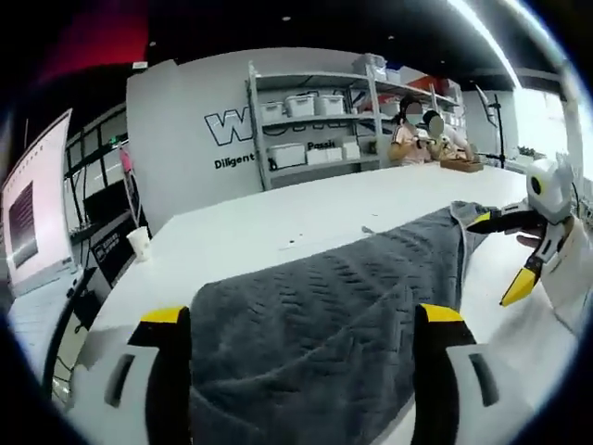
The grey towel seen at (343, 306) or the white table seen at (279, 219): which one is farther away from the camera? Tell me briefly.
That would be the white table.
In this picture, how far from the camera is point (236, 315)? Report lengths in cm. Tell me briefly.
That's 23.3 cm.
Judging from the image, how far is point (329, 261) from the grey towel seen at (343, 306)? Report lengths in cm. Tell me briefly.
10.5 cm or so.
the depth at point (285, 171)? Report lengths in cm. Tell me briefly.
Roughly 216.2 cm.
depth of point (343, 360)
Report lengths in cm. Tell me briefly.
Around 14.5 cm.
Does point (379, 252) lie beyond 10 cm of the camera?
Yep.
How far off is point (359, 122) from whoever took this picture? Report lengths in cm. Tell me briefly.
Roughly 271.5 cm from the viewpoint.
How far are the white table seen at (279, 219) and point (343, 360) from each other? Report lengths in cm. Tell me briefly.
Straight line: 44.8 cm.
